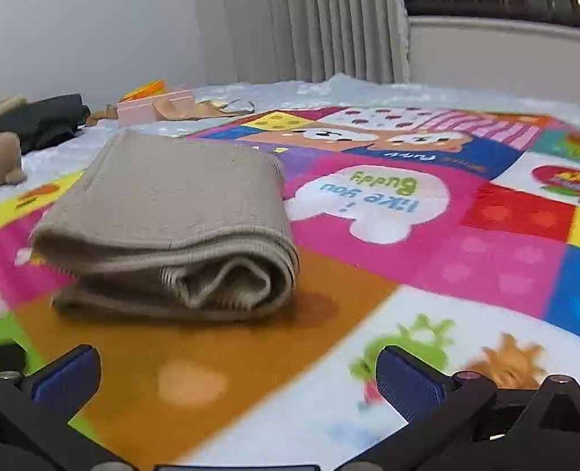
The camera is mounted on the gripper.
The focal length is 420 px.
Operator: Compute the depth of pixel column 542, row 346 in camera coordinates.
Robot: It's 0.193 m away.
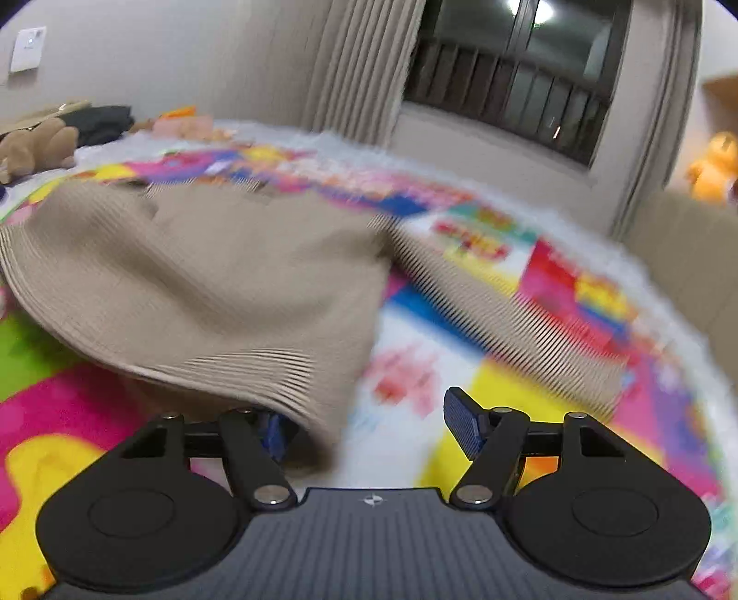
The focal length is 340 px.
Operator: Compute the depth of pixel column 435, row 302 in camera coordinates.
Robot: It's 0.302 m away.
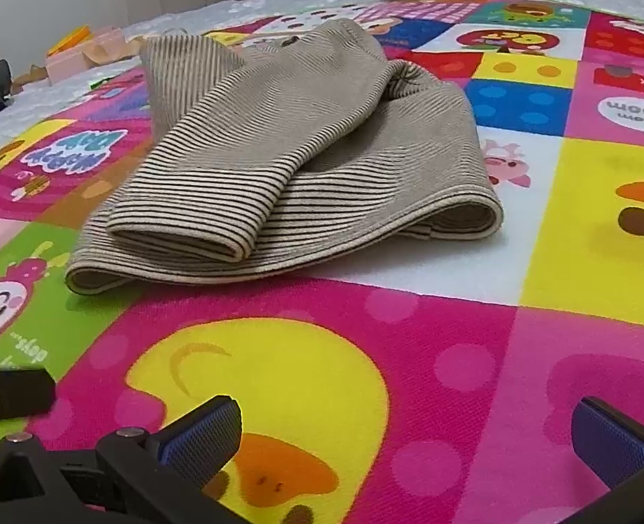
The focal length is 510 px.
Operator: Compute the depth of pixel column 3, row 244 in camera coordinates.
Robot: It's 0.367 m away.
